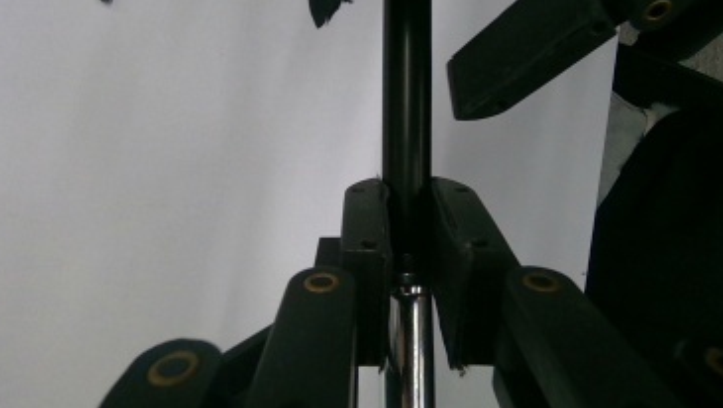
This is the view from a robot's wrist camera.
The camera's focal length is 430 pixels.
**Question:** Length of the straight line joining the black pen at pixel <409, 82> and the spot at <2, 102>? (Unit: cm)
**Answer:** Roughly 20.8 centimeters in a straight line.

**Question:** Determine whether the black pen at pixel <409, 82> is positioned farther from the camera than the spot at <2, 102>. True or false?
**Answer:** False

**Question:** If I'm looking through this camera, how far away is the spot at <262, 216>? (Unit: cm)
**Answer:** 19.9 centimeters.

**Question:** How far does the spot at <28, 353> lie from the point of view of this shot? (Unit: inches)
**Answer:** Approximately 7.3 inches.

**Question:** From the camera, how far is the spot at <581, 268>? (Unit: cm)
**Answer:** Close to 20.8 centimeters.

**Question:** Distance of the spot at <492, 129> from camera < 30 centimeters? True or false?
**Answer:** True

